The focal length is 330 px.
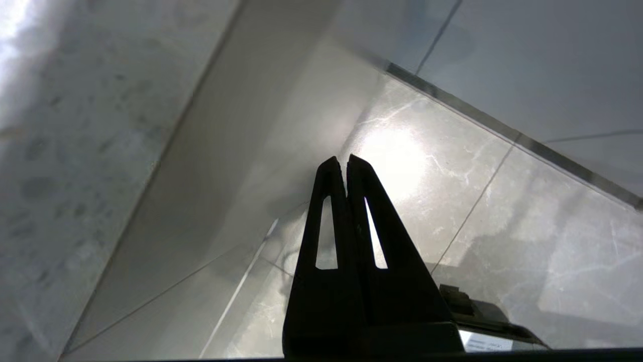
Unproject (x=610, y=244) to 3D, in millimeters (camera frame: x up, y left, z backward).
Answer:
(-146, -727, -807)

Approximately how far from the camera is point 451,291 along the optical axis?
0.810m

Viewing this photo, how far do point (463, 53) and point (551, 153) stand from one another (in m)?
0.485

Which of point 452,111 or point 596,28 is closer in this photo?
point 596,28

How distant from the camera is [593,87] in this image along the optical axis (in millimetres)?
445

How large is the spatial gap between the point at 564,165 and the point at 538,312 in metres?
0.387

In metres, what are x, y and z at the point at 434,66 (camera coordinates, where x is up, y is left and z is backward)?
(0.240, -0.232, -0.655)

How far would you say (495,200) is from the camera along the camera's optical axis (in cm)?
85.2

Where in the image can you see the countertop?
[60, 151]

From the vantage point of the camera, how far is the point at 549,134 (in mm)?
666

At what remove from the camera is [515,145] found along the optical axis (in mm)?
841

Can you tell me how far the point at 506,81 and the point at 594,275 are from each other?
23.85 inches

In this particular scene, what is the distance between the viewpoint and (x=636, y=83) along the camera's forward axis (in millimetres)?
396

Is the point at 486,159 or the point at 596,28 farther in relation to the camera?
the point at 486,159

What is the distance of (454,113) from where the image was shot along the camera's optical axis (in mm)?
857

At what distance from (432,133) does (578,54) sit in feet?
1.541

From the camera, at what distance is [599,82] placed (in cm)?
43.1
